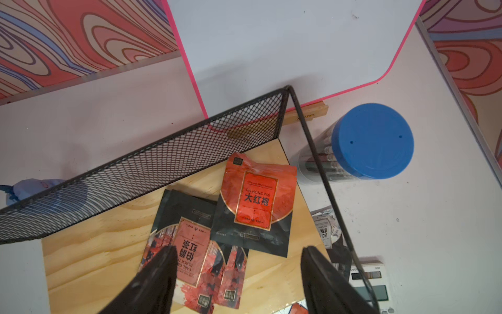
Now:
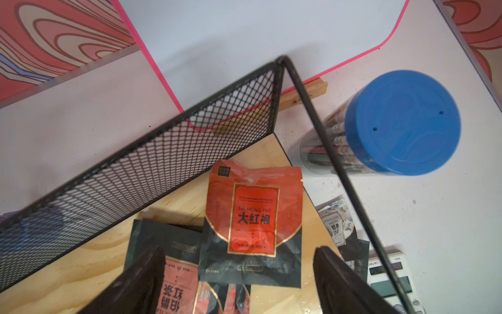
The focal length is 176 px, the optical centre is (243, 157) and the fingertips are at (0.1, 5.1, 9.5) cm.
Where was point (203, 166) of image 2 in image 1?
[219, 158]
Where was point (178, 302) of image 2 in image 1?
[193, 253]
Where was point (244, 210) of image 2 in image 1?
[250, 192]
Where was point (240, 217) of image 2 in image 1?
[246, 196]
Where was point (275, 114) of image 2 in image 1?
[280, 125]
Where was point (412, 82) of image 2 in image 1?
[381, 112]
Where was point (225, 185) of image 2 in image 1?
[238, 171]
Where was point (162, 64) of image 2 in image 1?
[197, 75]
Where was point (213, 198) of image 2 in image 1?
[227, 180]
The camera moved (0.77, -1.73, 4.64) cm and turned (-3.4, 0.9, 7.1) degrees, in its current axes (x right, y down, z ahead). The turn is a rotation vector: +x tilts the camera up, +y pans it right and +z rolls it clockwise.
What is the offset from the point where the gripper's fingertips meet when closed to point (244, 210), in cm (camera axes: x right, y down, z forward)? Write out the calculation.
Match in image 1: (250, 192)
Lens distortion: small
Corrected for the turn = (250, 192) rotated by (3.4, -0.9, -7.1) degrees = (251, 180)
Parallax in y = 180 - 210 = -30 px
Pixels from centre = 180 - 157 = 23 px
Depth = (focal length * move down - pixels from centre * move ahead) / parallax = (176 * (-1.73) - 23 * 4.64) / (-30) = (-304.48 - 106.72) / (-30) = -411.2 / (-30) = 13.7 cm
Right of the camera: about 0.1 cm
Down from the camera: about 3.9 cm
From the fingertips = (right, down, depth) - fingertips = (0.1, 3.9, 13.7) - (0.1, 5.1, 9.5) = (0.0, -1.2, 4.2) cm
Between the fingers? no
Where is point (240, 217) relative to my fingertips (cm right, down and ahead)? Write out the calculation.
Match in image 1: (246, 196)
Lens distortion: small
Corrected for the turn = (246, 196) rotated by (3.4, -0.9, -7.1) degrees = (247, 185)
Parallax in y = 185 - 217 = -32 px
Pixels from centre = 185 - 157 = 28 px
Depth = (focal length * move down - pixels from centre * move ahead) / parallax = (176 * (-1.73) - 28 * 4.64) / (-32) = (-304.48 - 129.92) / (-32) = -434.4 / (-32) = 13.6 cm
Right of the camera: about -0.2 cm
Down from the camera: about 4.4 cm
From the fingertips = (right, down, depth) - fingertips = (-0.2, 4.4, 13.6) - (0.1, 5.1, 9.5) = (-0.3, -0.7, 4.1) cm
Between the fingers? no
